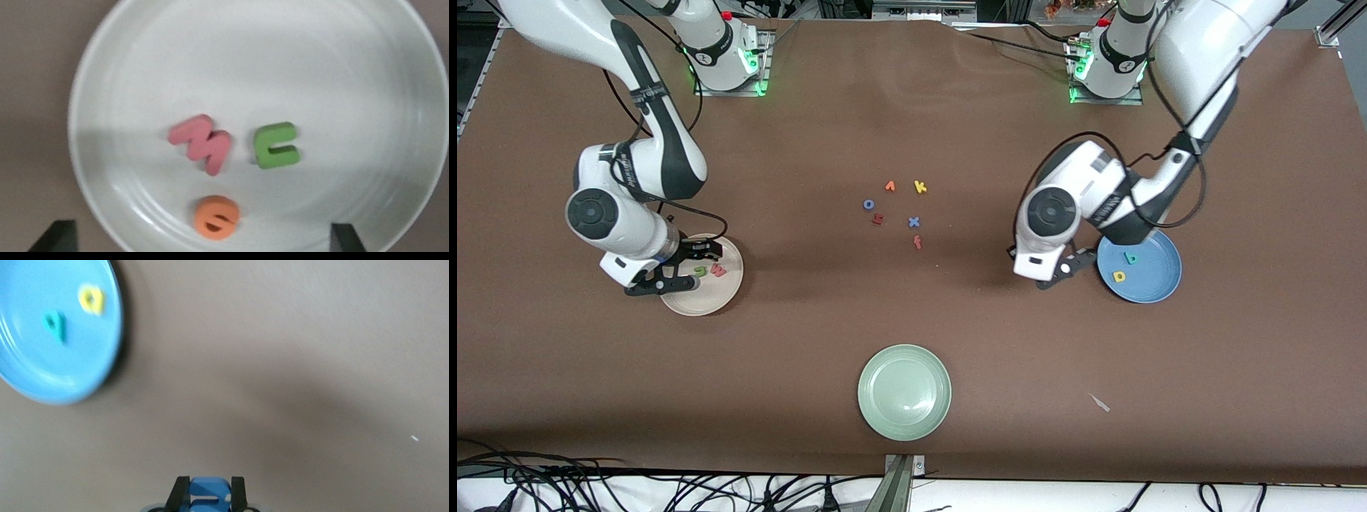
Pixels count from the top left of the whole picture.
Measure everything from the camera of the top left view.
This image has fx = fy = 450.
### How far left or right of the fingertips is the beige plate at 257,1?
Best guess: 22 mm to the right.

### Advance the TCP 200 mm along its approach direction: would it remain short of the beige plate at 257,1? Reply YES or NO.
NO

